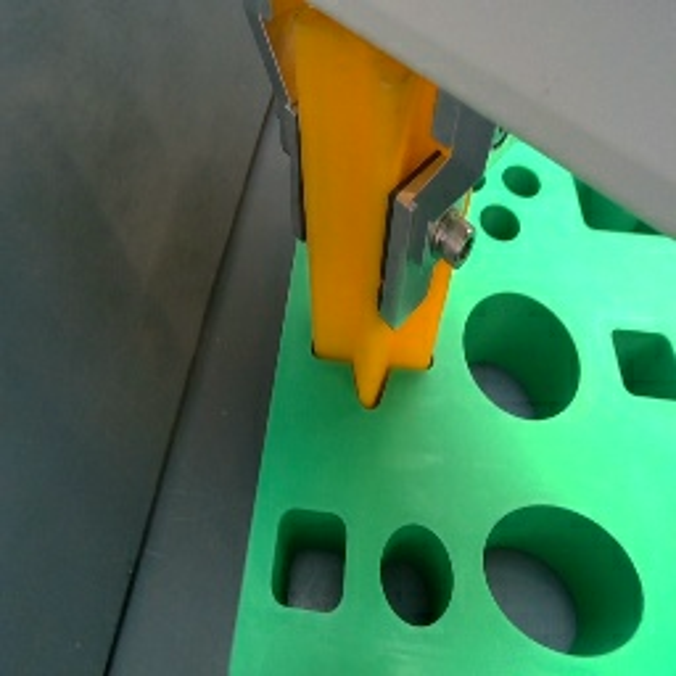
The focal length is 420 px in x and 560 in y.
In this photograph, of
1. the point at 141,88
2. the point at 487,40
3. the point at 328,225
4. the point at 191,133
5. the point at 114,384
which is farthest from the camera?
the point at 191,133

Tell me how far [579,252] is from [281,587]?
0.615 ft

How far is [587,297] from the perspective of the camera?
197 millimetres

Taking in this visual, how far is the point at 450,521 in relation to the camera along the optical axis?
15.1cm

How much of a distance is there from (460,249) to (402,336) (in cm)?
5.2

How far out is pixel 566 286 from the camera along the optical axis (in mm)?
201

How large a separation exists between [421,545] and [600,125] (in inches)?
5.07

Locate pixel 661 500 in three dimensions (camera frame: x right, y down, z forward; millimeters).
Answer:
(125, 45, 155)

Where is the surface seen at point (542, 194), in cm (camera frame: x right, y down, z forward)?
(11.9, -6.2, 22.9)

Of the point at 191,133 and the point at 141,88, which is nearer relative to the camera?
the point at 141,88

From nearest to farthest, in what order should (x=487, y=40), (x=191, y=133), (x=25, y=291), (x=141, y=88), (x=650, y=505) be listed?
(x=487, y=40), (x=650, y=505), (x=25, y=291), (x=141, y=88), (x=191, y=133)

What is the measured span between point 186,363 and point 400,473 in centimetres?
14.0

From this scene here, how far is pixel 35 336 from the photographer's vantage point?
18.4 centimetres

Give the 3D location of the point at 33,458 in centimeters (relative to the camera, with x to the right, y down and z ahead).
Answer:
(-12.6, 3.7, 17.4)

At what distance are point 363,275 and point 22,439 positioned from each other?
152mm

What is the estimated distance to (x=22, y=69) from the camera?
207mm

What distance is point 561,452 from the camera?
15.8 centimetres

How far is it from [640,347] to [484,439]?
0.308 feet

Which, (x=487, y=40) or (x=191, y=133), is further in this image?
(x=191, y=133)

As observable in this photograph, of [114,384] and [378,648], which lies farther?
[114,384]

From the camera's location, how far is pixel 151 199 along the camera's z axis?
0.804ft

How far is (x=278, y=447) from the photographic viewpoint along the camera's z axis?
16.1cm

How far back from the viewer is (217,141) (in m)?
0.295
